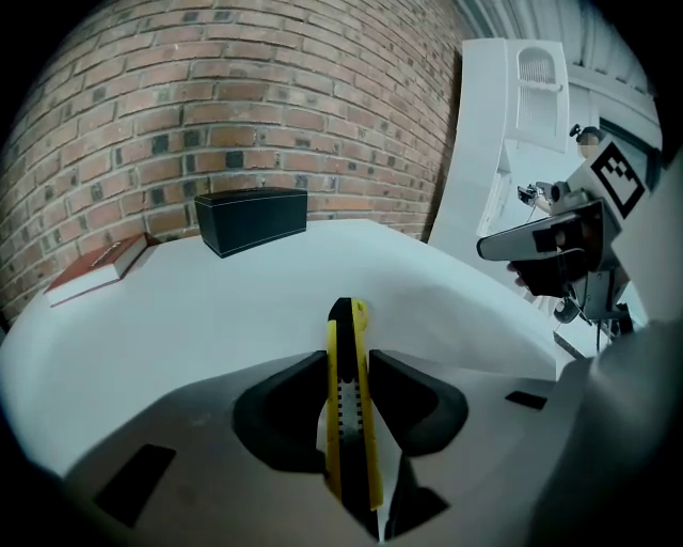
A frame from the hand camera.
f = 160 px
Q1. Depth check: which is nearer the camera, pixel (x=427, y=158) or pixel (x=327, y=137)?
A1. pixel (x=327, y=137)

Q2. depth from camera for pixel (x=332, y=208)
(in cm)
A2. 50.4 centimeters

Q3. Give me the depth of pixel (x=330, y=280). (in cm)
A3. 21.8 centimeters

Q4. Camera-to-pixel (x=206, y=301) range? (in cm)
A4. 15.0 centimeters

